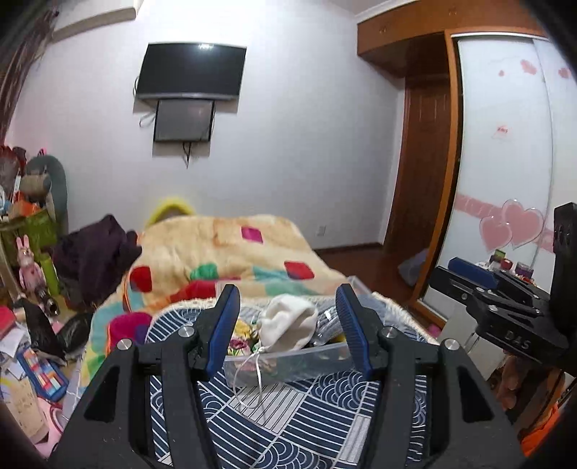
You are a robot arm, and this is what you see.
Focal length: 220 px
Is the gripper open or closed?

It is open.

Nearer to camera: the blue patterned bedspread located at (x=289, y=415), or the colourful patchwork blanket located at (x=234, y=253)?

the blue patterned bedspread

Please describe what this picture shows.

The picture shows a cluttered bedroom in which a black gripper is positioned before a bed holding a container of assorted items, with two dark screens mounted on the wall behind it.

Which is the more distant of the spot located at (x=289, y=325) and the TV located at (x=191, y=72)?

the TV

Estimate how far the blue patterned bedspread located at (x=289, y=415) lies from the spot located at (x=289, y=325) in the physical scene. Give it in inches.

4.7 inches

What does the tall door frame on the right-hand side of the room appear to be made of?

The door frame appears to be made of brown wood.

